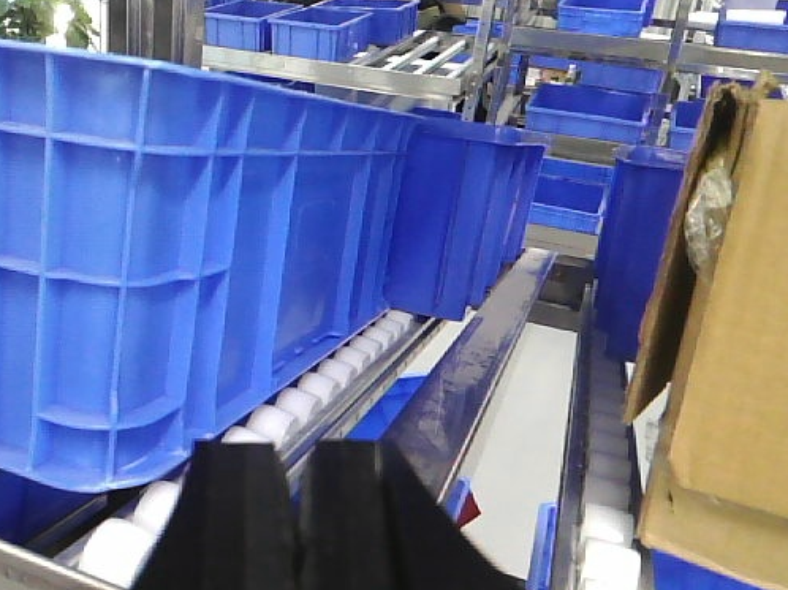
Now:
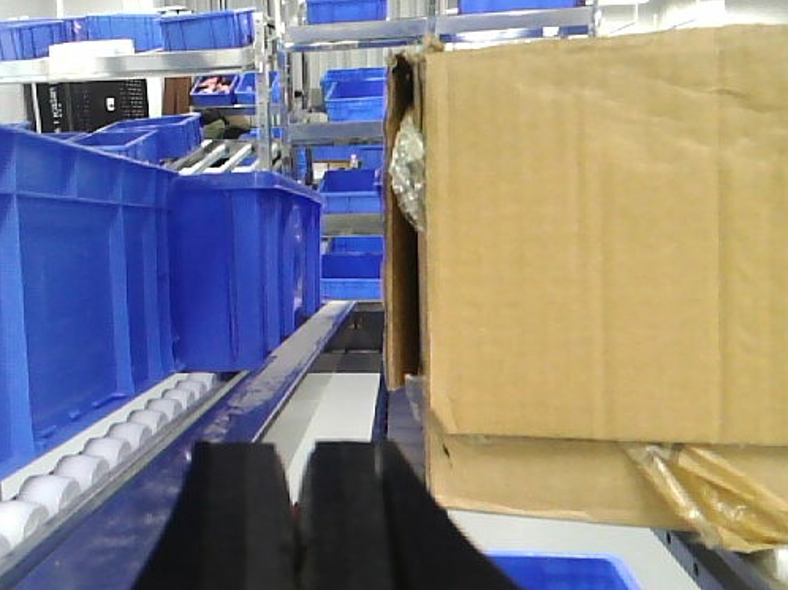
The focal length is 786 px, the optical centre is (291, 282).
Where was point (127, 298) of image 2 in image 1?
[357, 242]
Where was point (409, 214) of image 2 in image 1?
[694, 261]
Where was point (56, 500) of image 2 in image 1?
[281, 434]
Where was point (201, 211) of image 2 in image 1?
[435, 156]
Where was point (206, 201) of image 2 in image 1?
[442, 147]
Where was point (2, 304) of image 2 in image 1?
[266, 255]
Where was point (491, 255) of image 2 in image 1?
[778, 326]
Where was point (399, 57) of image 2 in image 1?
[725, 92]
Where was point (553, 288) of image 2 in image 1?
out of view
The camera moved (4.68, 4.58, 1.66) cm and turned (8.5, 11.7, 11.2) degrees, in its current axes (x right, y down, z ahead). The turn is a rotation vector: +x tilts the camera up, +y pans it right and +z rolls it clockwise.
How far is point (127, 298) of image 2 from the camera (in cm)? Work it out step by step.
In image 1: (357, 242)
Lens distortion: small
With the camera's turn undone = (357, 242) rotated by (-8.5, -11.7, -11.2) degrees = (199, 362)
Parallax in x = 199 - 127 = 72 px
Pixels from centre = 199 - 291 = -92 px
Depth = (focal length × move right - pixels from centre × move ahead) / parallax = (786 × 4.68 - (-92) × 1.66) / 72 = (3678.48 - (-152.72)) / 72 = 3831.2 / 72 = 53.2 cm
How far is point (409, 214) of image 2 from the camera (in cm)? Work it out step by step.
In image 1: (694, 261)
Lens distortion: small
With the camera's turn undone = (694, 261) rotated by (-8.5, -11.7, -11.2) degrees = (509, 318)
Parallax in y = 318 - 214 = 104 px
Pixels from centre = 318 - 282 = 36 px
Depth = (focal length × move down - pixels from centre × move ahead) / parallax = (786 × 4.58 - 36 × 1.66) / 104 = (3599.88 - 59.76) / 104 = 3540.12 / 104 = 34.0 cm
